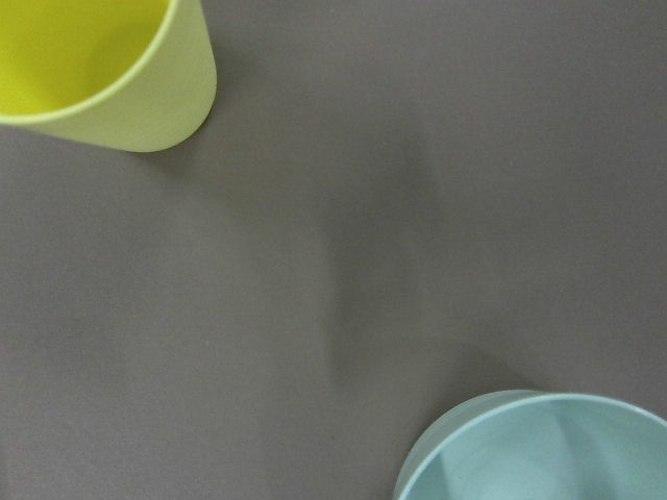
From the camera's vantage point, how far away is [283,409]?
19.1cm

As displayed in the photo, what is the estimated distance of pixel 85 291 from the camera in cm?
18.8

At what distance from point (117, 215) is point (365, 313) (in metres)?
0.104

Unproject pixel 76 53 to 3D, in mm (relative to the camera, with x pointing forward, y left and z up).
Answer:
(171, 91, 71)

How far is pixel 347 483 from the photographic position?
0.192 meters

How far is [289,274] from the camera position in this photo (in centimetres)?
19.0

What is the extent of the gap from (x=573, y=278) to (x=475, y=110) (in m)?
0.077

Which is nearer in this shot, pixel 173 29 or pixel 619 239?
pixel 173 29

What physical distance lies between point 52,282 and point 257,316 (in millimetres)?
80

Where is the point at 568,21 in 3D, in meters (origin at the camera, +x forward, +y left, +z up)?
(0.193, -0.094, 0.093)

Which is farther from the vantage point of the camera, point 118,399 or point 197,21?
point 118,399

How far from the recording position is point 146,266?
18.9cm

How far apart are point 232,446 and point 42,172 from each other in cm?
13.0

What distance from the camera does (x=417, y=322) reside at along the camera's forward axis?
0.630ft

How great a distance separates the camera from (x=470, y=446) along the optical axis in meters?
0.188

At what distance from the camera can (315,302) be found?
191 mm

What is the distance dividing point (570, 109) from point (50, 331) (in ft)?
0.729

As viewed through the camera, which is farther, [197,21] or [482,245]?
[482,245]

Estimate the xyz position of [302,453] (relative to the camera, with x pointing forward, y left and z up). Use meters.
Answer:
(0.191, 0.012, -0.079)

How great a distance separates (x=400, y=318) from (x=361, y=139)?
72mm

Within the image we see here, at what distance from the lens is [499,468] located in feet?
0.621
